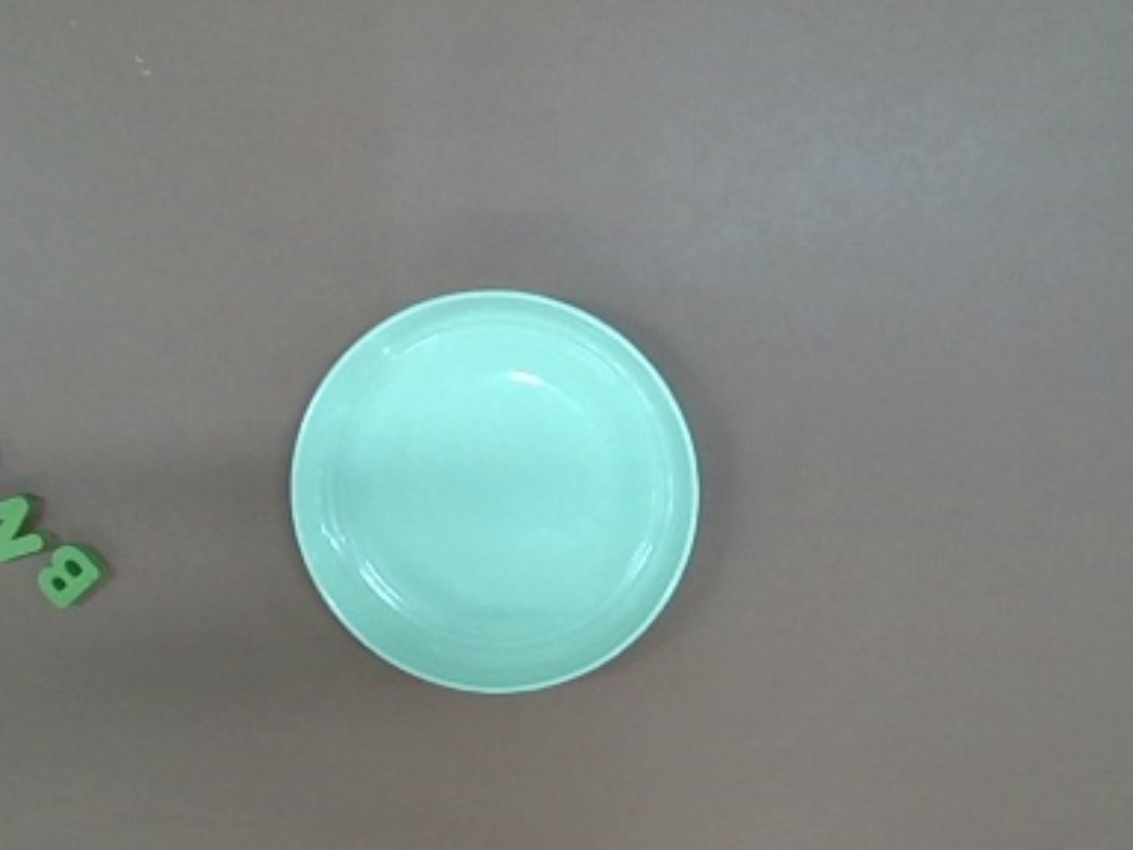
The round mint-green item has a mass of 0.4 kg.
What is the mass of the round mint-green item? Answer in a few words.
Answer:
0.4 kg
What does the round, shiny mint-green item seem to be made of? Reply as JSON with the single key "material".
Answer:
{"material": "glazed ceramic"}
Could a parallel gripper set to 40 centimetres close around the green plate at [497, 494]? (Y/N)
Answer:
Y
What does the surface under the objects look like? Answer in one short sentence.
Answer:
It is a plain, flat, greyish-brown surface.
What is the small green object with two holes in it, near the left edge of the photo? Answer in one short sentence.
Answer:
It is a green letter B.
